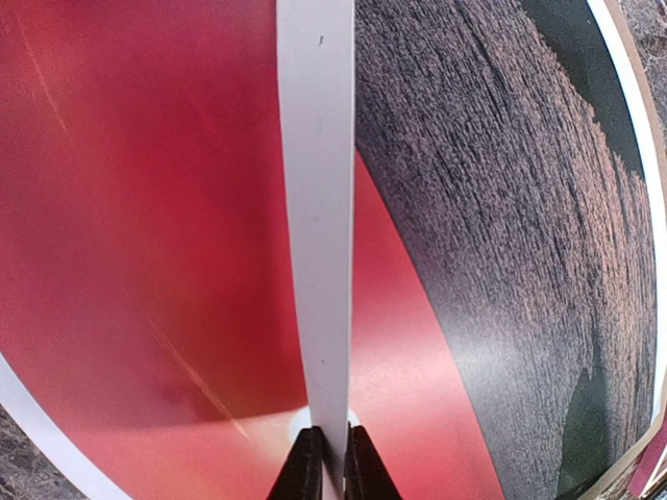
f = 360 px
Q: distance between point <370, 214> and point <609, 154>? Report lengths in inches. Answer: 4.5 in.
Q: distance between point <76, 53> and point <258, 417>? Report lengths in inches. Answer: 4.8 in.
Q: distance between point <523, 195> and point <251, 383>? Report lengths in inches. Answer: 4.2 in.
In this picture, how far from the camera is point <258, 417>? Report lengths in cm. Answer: 10.3 cm.
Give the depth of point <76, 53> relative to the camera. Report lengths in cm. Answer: 7.2 cm.
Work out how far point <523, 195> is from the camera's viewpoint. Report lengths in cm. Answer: 10.8 cm.
